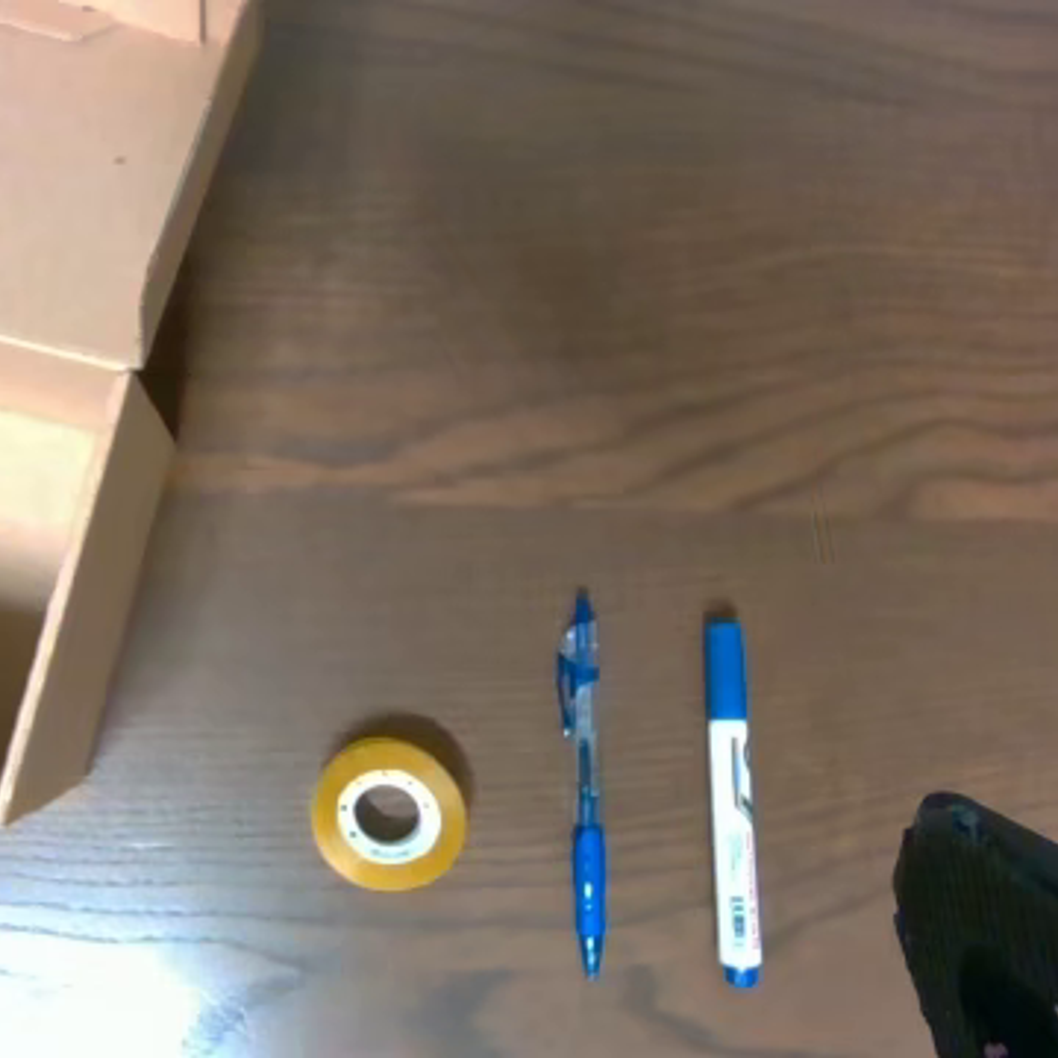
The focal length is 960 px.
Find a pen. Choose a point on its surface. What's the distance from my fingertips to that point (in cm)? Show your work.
Where the fingertips would meet: pixel (424, 874), depth: about 9.5 cm
Pen: pixel (724, 659), depth: about 37.8 cm
Ahead = object depth - fingertip depth = 37.8 - 9.5 = 28.3 cm
Right of the fingertips: about 11.8 cm
Down from the fingertips: about 1.9 cm
Total distance = sqrt(ahead^2 + right^2 + down^2) = sqrt(28.3^2 + 11.8^2 + 1.9^2) = 30.7 cm
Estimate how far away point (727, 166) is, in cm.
42.0
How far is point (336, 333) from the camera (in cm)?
38.9
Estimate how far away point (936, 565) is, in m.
0.407
